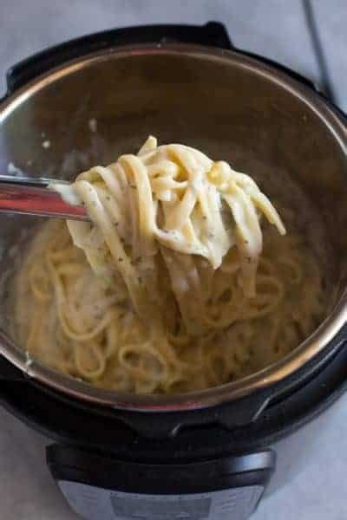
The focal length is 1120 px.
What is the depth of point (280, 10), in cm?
107.4
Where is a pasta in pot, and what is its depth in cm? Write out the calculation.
Position in the image: (166, 277)
Edges: (15, 290), (317, 264)
Size in the image = √((317 − 15)² + (290 − 264)²) = 303 px
Physical size ≈ 21.5 cm
Depth = focal length × physical size ÷ size in the image = 1120 × 21.5 ÷ 303 = 79.5 cm
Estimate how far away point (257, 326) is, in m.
0.813
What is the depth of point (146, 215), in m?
0.739
